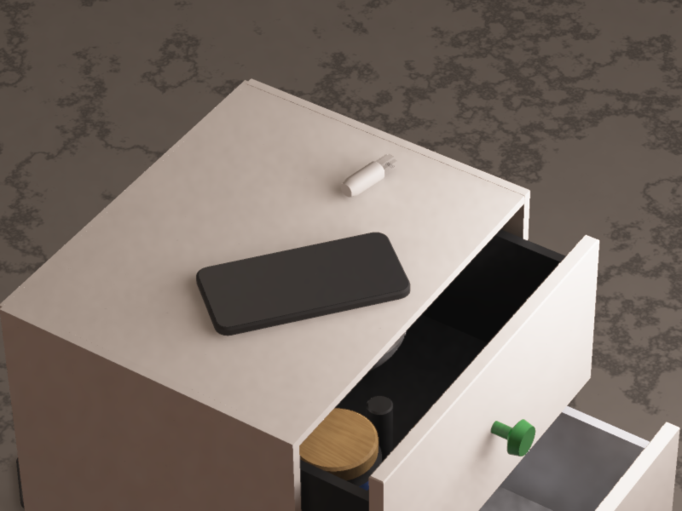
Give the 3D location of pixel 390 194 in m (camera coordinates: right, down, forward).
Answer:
(0.037, -0.046, 2.132)

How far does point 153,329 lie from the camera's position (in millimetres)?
2024

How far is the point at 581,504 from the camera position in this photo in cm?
227.9

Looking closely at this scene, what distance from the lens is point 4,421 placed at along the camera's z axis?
2.841 meters

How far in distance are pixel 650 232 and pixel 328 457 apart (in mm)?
1107

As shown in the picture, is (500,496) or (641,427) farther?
(641,427)

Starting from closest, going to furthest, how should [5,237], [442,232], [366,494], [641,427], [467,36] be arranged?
1. [366,494]
2. [442,232]
3. [641,427]
4. [5,237]
5. [467,36]

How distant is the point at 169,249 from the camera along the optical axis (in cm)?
208.8

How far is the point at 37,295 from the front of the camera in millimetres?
2052

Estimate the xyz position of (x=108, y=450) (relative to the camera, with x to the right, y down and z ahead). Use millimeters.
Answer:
(-170, 142, 2067)

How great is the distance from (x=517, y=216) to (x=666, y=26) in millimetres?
1221

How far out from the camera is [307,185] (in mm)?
2142

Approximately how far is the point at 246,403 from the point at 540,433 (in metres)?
0.286

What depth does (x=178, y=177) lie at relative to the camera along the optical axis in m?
2.150

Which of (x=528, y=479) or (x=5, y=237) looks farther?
(x=5, y=237)

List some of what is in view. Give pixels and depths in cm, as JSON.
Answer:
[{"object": "phone", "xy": [302, 284], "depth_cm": 204.6}]

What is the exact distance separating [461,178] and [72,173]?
1059mm

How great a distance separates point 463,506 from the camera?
206.6 centimetres
